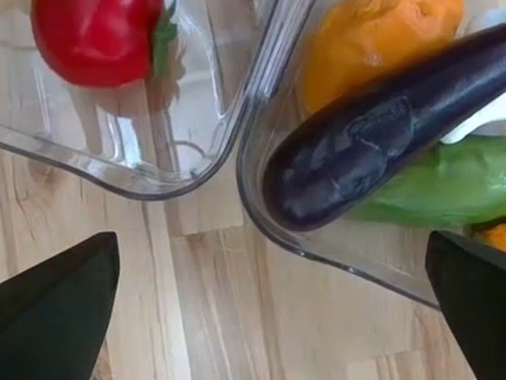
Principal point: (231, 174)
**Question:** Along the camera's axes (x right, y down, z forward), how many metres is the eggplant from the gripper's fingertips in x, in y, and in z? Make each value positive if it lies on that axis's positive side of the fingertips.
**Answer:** [0.068, -0.048, 0.079]

